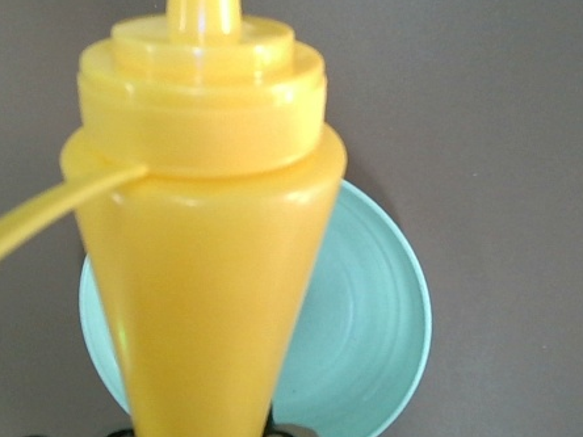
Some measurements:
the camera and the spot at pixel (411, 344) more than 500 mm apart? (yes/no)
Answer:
no
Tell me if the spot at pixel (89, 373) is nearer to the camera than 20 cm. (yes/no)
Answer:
no
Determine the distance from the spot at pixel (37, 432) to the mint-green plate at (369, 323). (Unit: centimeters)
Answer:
Around 25 cm.
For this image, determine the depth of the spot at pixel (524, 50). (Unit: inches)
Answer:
10 in, roughly.
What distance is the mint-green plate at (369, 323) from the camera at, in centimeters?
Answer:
I'd say 30 cm.
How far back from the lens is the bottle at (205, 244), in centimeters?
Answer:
Maybe 7 cm.
